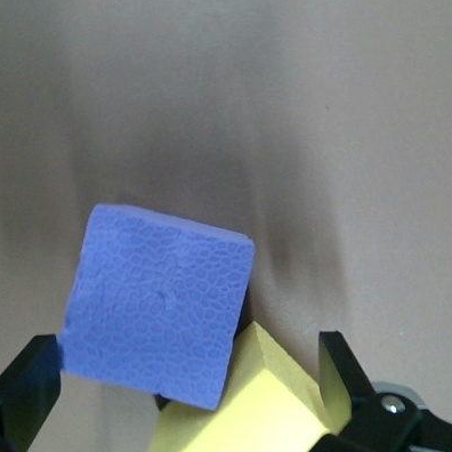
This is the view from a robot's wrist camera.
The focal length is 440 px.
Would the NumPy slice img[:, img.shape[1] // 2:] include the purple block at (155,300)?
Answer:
no
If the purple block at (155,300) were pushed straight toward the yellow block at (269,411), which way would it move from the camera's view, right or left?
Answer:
right
